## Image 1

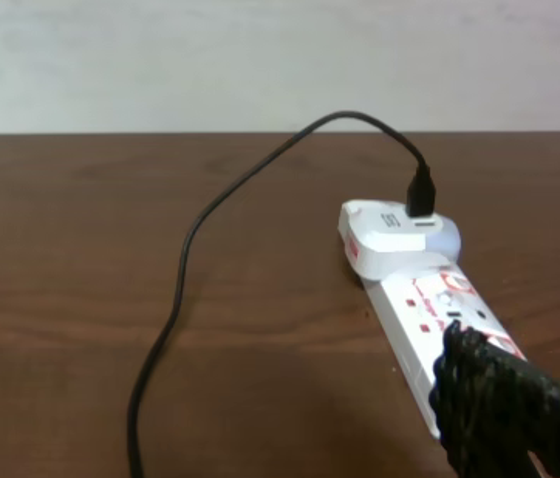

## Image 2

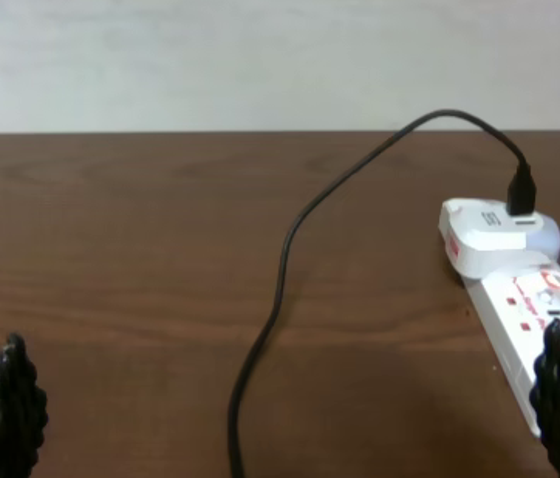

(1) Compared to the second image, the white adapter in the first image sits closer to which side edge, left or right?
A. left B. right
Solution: A. left
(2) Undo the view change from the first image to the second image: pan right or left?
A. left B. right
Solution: B. right
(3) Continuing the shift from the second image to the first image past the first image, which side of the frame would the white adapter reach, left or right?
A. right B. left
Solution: B. left
